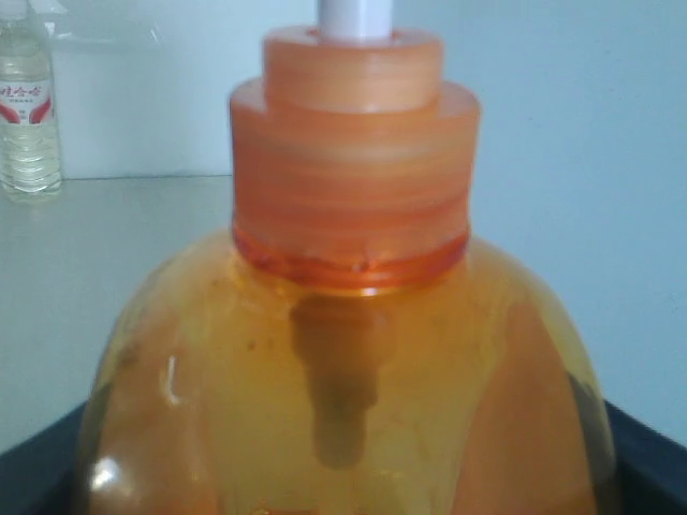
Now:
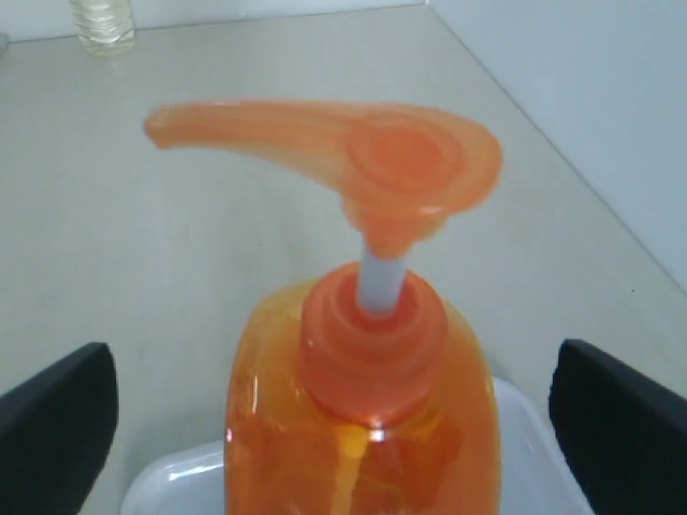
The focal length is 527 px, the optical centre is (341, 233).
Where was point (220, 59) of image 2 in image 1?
[146, 213]
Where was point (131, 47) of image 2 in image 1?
[56, 197]
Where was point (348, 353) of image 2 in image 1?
moved
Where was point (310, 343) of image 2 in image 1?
moved
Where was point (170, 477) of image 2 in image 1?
out of view
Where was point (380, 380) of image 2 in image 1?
moved
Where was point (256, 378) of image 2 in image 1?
moved
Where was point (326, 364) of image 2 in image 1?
moved
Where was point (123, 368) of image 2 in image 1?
out of view
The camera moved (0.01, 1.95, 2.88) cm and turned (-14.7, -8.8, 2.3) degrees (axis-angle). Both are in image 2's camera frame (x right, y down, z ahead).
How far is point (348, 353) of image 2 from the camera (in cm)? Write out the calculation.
In image 1: it moved, so can't triangulate
Depth ≈ 11.5 cm
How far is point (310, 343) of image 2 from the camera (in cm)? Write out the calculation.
In image 1: it moved, so can't triangulate
Depth ≈ 12.0 cm
